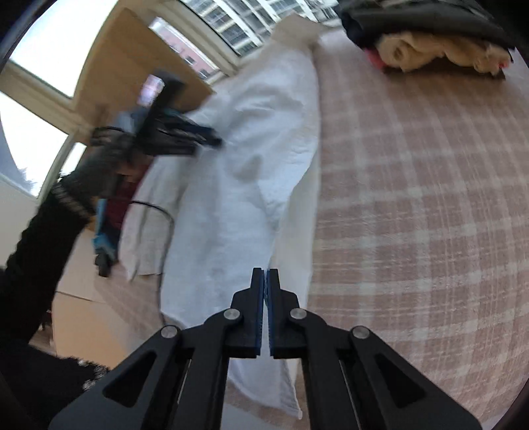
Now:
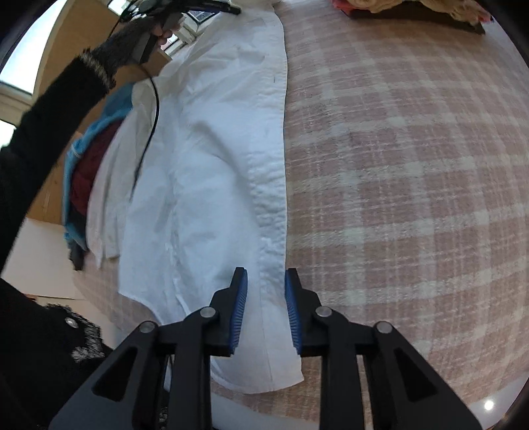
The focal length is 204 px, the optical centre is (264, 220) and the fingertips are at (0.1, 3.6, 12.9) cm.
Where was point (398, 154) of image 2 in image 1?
[411, 223]
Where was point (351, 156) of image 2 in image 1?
[373, 222]
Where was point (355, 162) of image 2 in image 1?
[376, 228]
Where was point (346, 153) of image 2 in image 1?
[370, 219]
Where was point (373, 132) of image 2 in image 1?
[393, 202]
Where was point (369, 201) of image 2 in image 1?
[383, 262]
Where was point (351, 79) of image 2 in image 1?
[379, 146]
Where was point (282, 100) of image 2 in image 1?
[310, 159]
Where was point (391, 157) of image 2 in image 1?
[405, 225]
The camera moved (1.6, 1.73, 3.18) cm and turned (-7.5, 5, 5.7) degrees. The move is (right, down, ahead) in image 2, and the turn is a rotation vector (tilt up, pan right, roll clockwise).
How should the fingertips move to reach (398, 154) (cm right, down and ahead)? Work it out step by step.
Match in image 1: (411, 223)
Lens distortion: too large to triangulate
Depth: about 10.9 cm
Right of the camera: about 8.8 cm
Down from the camera: about -4.3 cm
Offset = (right, down, depth) - fingertips = (8.8, -4.3, 10.9) - (0.1, 3.6, 12.9) = (8.7, -7.9, -2.0) cm
Would closing now pinch that exact spot? no
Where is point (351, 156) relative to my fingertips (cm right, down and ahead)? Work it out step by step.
Match in image 1: (373, 222)
Lens distortion: too large to triangulate
Depth: about 12.5 cm
Right of the camera: about 5.9 cm
Down from the camera: about -4.3 cm
Offset = (right, down, depth) - fingertips = (5.9, -4.3, 12.5) - (0.1, 3.6, 12.9) = (5.8, -7.9, -0.4) cm
Would closing now pinch that exact spot? no
